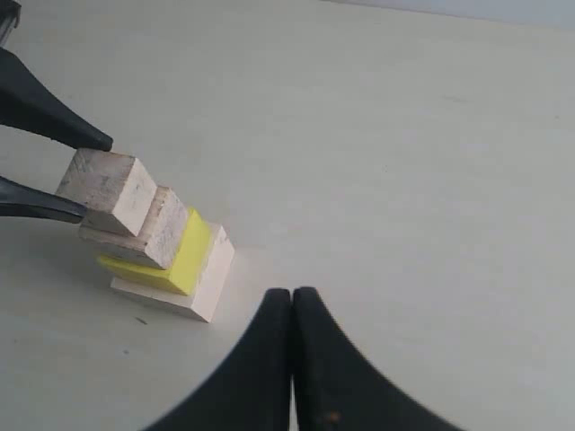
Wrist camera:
Depth-wise, the tower at <172, 252> or the point at <544, 183>: which comes first? The tower at <172, 252>
Depth-wise, the point at <46, 334> or the point at <526, 97>: which comes first? The point at <46, 334>
Distance, the point at <554, 139> to the tower at <172, 252>? 455 mm
How far off is the point at <19, 251> from whoever took this picture? 500 mm
What depth does the camera see the point at <554, 139> at? 523 mm
At what distance from the camera does the point at <345, 237> appear? 485 mm
what is distance of the point at <258, 144> to the camera 542 mm
Give an estimate of the distance between the point at <46, 334> and the point at <19, 251>. 103 mm
